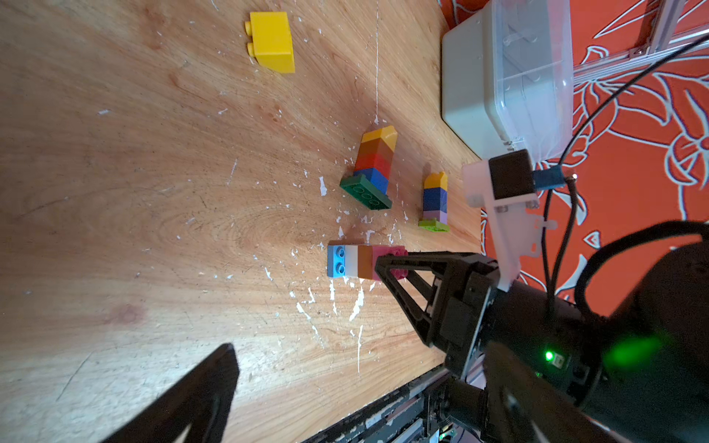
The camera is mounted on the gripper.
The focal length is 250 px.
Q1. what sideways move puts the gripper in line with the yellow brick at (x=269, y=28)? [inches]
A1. 2.8 inches left.

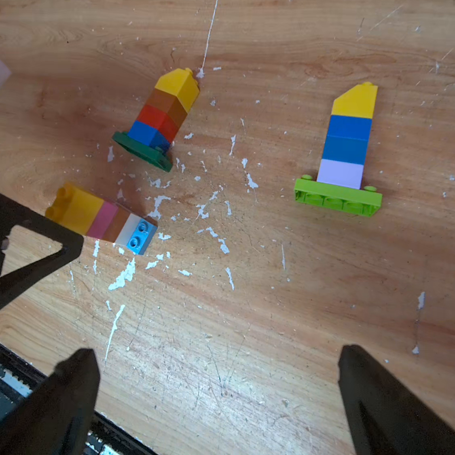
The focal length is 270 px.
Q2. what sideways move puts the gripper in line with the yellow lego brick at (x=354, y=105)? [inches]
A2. 4.4 inches right.

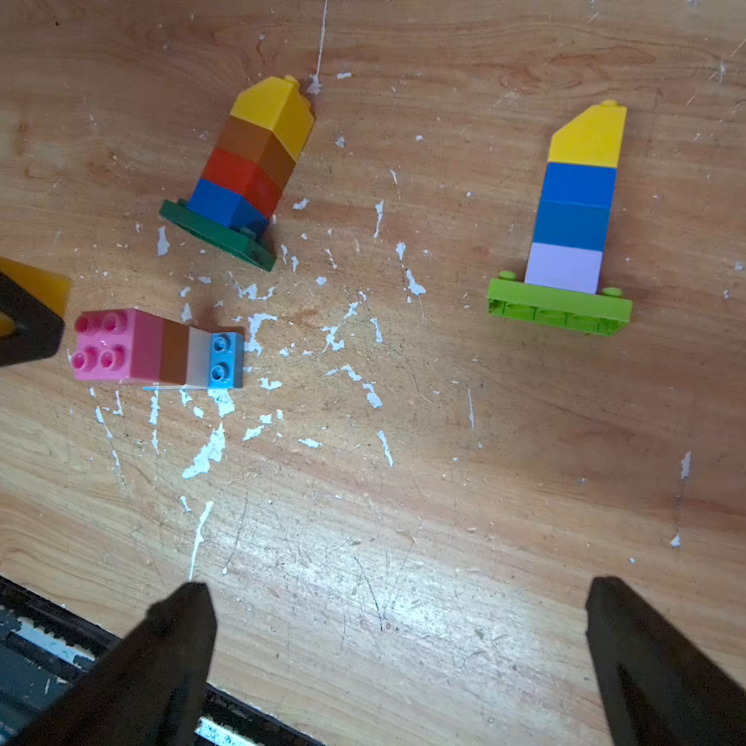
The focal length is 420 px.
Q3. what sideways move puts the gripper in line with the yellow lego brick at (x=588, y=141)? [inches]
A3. 3.5 inches right.

